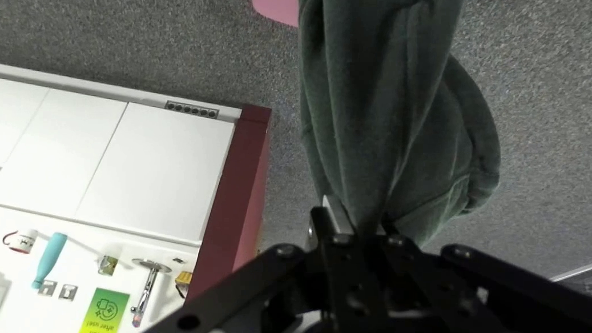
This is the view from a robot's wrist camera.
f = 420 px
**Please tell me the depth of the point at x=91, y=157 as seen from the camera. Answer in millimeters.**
2026 millimeters.

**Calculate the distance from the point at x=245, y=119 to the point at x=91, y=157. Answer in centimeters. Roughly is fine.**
81 centimeters.

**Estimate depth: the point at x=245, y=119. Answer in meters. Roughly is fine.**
2.23 meters.

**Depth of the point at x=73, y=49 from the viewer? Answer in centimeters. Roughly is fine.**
208 centimeters.

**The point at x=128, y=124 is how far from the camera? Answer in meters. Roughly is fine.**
2.15 meters.

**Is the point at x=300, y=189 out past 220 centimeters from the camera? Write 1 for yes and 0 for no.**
1

